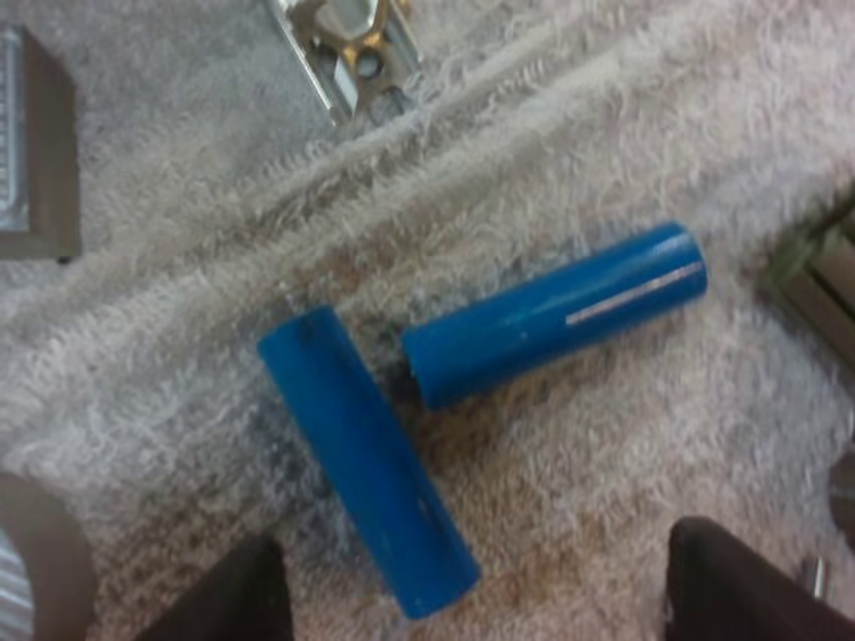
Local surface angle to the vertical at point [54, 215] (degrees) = 2 degrees
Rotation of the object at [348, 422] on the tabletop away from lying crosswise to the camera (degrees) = 60 degrees
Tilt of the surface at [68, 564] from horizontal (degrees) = 89 degrees
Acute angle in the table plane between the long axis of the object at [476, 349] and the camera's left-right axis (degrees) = 23 degrees
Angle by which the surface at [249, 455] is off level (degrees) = 0 degrees
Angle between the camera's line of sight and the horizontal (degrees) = 84 degrees
